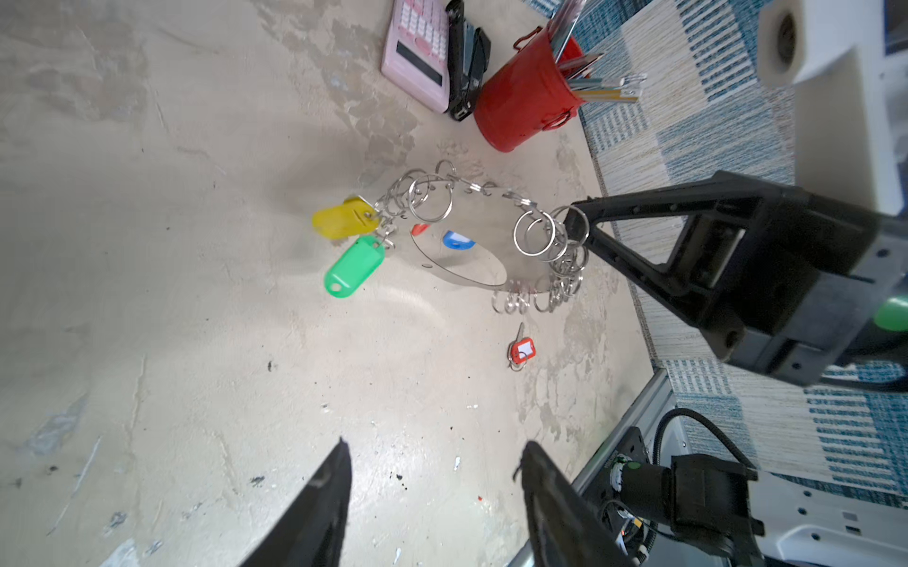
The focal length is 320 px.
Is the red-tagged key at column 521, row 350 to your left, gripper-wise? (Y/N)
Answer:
N
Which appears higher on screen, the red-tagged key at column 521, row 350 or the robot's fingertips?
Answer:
the red-tagged key at column 521, row 350
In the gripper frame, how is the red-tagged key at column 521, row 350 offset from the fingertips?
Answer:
10.7 centimetres right, then 15.9 centimetres down, then 23.9 centimetres forward
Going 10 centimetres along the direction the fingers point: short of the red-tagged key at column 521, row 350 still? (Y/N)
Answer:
Y
